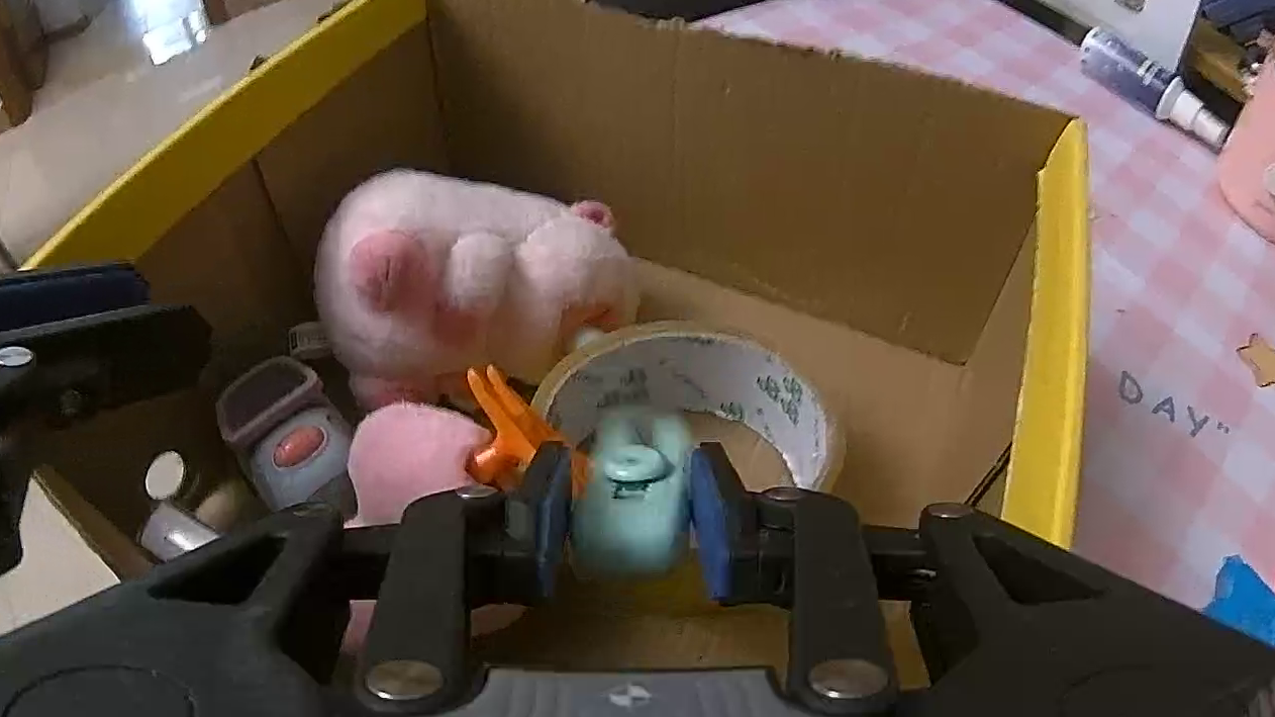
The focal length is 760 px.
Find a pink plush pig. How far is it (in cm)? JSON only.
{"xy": [460, 277], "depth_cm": 21.6}
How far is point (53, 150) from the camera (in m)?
1.756
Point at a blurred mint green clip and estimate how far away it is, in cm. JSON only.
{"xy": [627, 506], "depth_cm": 12.3}
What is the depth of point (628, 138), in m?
0.270
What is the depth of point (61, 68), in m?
2.137
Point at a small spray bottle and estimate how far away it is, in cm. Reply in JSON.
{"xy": [1146, 86], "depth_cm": 39.5}
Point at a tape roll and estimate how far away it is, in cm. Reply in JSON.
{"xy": [702, 389], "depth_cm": 24.9}
